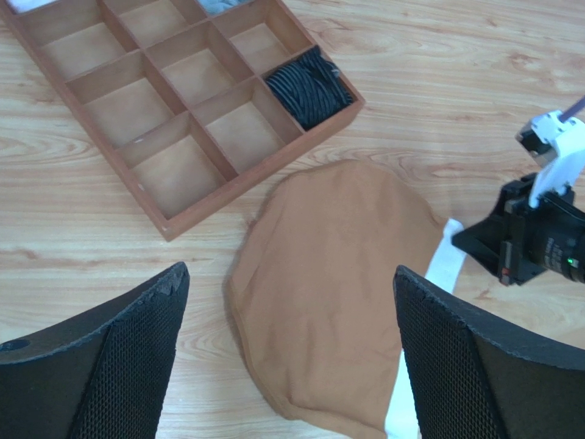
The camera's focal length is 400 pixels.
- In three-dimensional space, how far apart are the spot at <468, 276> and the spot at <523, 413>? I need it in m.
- They're about 0.436 metres apart.
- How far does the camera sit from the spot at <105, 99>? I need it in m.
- Depth: 0.419 metres.
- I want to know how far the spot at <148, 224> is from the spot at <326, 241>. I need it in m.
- The distance is about 0.188 metres.
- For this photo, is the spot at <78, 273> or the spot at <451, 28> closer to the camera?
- The spot at <78, 273> is in front.
